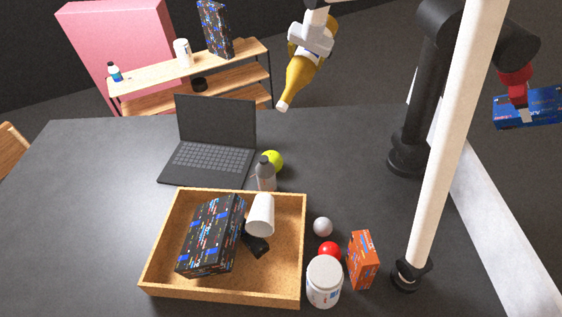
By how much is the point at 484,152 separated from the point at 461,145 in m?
2.211

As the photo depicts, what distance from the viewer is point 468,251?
2.726ft

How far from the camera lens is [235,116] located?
1.076m

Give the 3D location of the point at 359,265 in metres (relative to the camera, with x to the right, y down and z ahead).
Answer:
(0.179, 0.243, 0.685)

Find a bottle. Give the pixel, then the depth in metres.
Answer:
[266,174], 0.912 metres

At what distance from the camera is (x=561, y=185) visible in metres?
2.044

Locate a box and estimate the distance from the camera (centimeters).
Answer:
(212,238), 76.4 centimeters

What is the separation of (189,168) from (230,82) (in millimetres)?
935

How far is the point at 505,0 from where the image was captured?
33.5cm

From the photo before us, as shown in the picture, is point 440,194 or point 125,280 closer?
point 440,194

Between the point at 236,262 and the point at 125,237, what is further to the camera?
the point at 125,237

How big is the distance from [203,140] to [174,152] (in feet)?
0.375

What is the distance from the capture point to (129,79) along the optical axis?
1621 millimetres

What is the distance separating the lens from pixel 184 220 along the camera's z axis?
0.945 metres

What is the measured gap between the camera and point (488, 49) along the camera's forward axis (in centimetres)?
36.9

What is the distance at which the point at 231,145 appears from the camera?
1.136 metres

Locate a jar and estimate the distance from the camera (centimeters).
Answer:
(324, 281), 66.3 centimeters

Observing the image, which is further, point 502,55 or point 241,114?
point 241,114

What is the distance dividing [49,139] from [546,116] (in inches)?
69.24

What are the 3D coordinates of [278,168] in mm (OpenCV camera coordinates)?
(-7, 34, 1020)

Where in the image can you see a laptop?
[212, 142]
